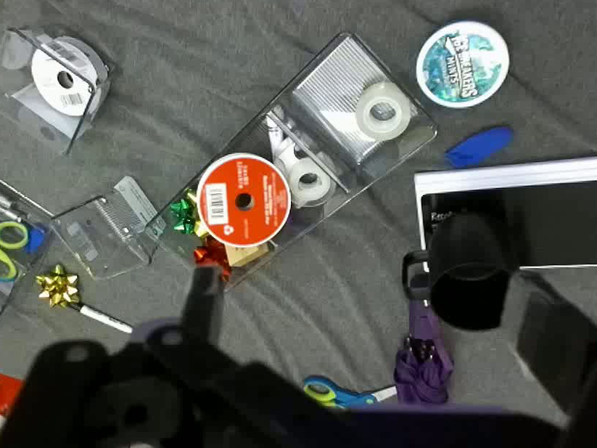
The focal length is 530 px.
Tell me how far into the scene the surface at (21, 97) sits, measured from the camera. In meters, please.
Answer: about 0.578 meters
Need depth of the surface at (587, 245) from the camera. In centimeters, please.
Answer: about 58.8 centimeters
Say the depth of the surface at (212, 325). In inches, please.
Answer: about 5.0 inches
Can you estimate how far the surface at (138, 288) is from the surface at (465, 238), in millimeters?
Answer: about 476 millimeters
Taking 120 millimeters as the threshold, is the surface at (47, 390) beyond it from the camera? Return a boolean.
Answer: false
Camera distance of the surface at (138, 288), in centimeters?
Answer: about 77.3 centimeters
